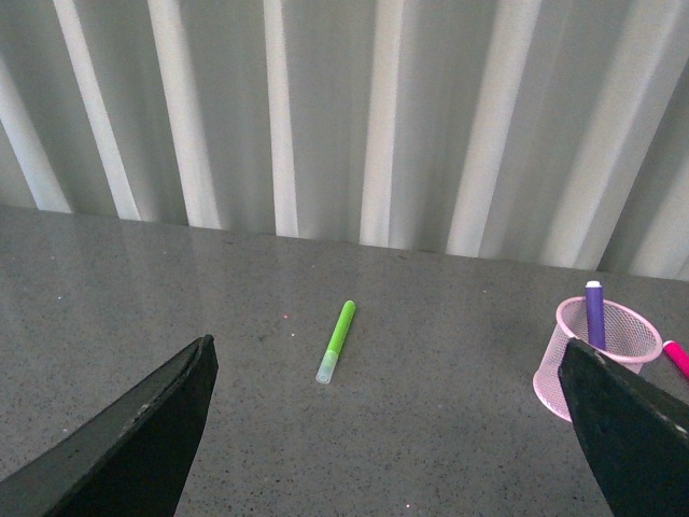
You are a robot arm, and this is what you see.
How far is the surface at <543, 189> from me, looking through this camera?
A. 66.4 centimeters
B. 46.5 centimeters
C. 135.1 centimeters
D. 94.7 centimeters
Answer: A
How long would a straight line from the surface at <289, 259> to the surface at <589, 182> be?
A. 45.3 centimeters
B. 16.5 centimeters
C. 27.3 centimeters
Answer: A
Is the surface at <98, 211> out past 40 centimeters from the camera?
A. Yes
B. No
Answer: A
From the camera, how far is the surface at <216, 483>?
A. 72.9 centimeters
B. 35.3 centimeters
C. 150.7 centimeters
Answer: B
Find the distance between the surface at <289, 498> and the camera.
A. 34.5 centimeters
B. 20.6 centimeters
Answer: A
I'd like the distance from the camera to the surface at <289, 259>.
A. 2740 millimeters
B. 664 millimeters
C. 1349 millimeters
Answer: B
